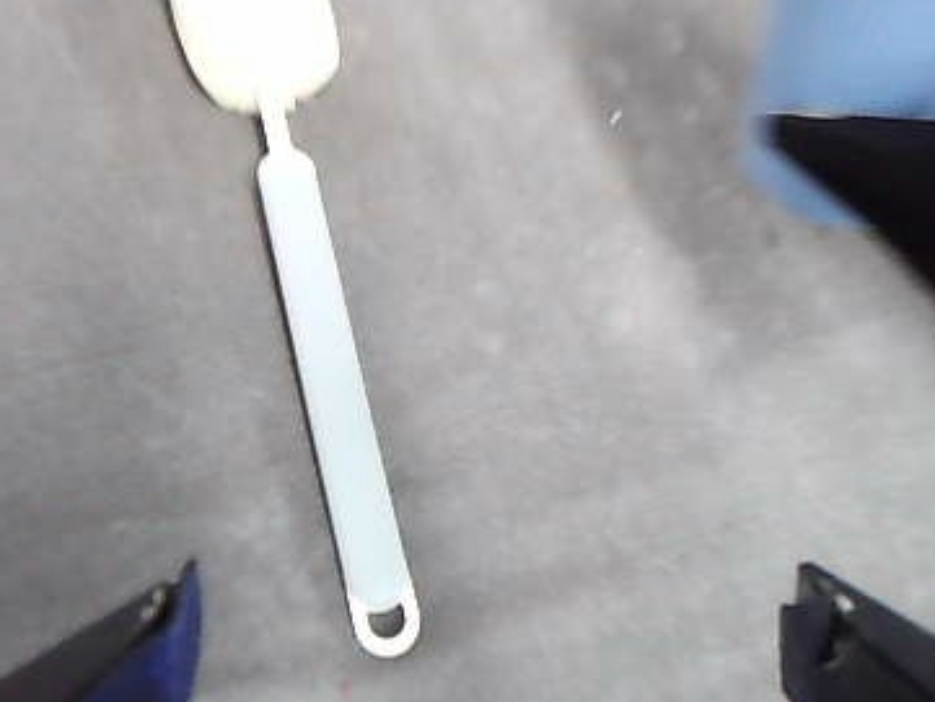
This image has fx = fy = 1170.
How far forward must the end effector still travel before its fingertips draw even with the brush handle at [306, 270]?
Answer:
24.5 centimeters.
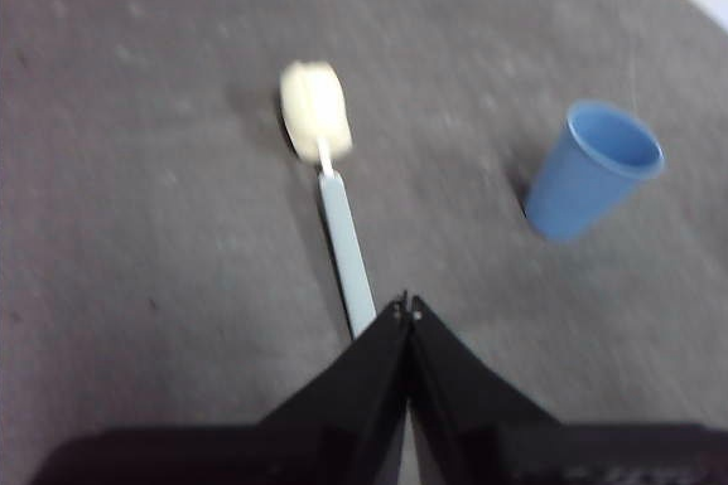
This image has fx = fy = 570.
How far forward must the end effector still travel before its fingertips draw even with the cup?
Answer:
31.4 centimeters.
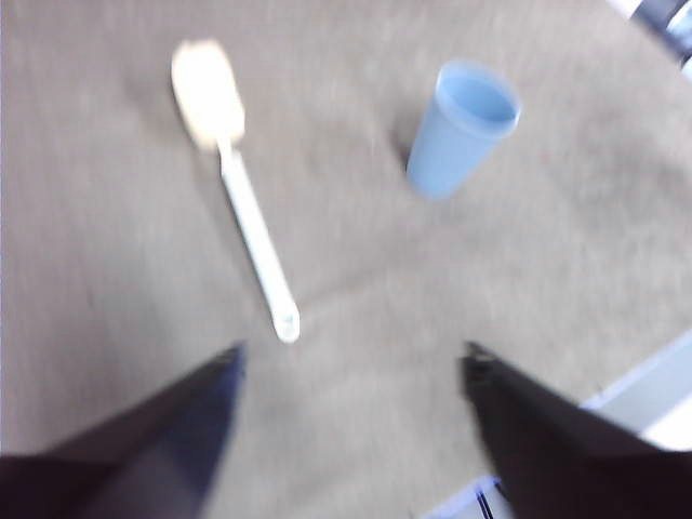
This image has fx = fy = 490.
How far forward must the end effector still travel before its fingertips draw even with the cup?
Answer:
38.5 centimeters.
